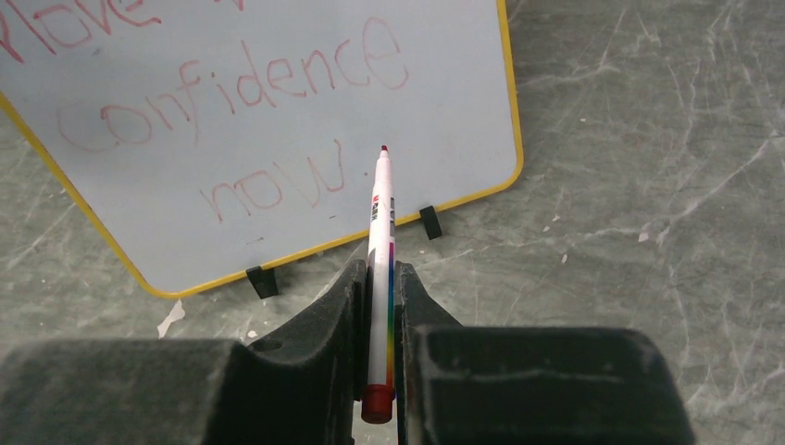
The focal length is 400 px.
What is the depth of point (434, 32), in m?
0.29
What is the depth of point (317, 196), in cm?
33.4
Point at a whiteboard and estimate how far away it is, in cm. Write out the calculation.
Location: (208, 111)
Edge pixels: (36, 148), (521, 148)
Size in pixels = 521 − 36 = 485 px
Physical size ≈ 36.7 cm
Distance = focal length × physical size ÷ size in pixels = 400 × 36.7 ÷ 485 = 30.3 cm
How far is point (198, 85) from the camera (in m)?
0.28
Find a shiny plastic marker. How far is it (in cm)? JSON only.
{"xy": [380, 389], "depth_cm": 10.6}
